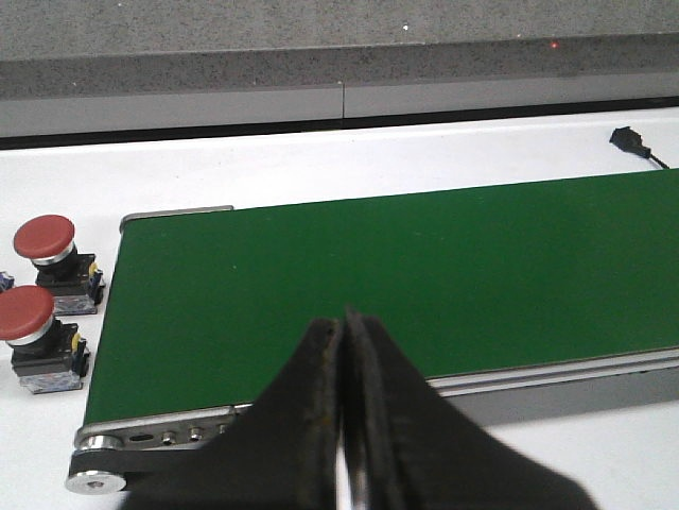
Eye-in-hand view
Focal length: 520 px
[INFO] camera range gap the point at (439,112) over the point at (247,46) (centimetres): 8.5
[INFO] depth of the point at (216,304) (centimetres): 32.0
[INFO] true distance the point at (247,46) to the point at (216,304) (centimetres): 27.6
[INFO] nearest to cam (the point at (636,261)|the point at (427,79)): point at (636,261)
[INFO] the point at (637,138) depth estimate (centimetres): 53.8
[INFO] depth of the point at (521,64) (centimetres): 53.0
